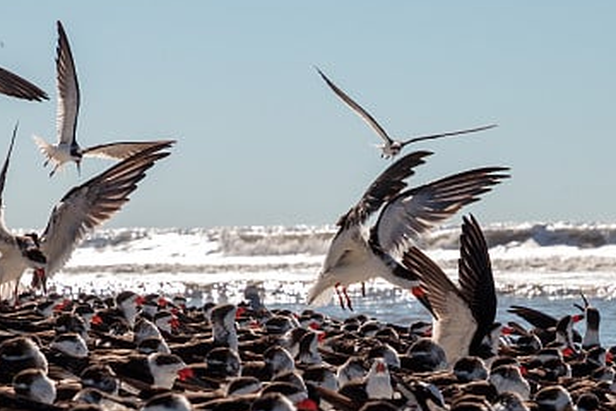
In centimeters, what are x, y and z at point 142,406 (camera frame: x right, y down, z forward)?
(-113, 137, 944)

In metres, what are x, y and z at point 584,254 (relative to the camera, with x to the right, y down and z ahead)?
(13.95, 2.46, 68.97)

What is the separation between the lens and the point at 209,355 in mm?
13724

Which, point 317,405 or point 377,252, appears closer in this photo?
point 317,405

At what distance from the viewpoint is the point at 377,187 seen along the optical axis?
56.2 feet

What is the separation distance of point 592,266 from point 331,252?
4596cm

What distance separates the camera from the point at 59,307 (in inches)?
903

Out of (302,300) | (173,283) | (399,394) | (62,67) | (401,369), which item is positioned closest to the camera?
(399,394)

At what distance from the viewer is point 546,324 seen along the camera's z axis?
76.0ft

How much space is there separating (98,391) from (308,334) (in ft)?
17.9

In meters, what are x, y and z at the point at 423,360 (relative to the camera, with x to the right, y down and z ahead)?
(1.34, 1.80, 15.89)

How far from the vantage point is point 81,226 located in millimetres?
17301

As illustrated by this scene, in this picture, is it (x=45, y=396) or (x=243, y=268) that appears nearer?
(x=45, y=396)

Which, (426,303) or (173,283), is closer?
(426,303)

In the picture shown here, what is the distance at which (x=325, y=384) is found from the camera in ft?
42.7

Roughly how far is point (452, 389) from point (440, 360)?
3039mm

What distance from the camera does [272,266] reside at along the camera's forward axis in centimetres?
7080

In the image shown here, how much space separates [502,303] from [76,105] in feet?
78.4

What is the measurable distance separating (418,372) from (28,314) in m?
6.85

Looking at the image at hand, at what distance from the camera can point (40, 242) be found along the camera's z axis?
721 inches

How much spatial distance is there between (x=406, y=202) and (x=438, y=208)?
0.40 m

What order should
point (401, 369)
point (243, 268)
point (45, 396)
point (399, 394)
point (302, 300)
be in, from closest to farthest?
1. point (45, 396)
2. point (399, 394)
3. point (401, 369)
4. point (302, 300)
5. point (243, 268)

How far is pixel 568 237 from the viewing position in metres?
73.9
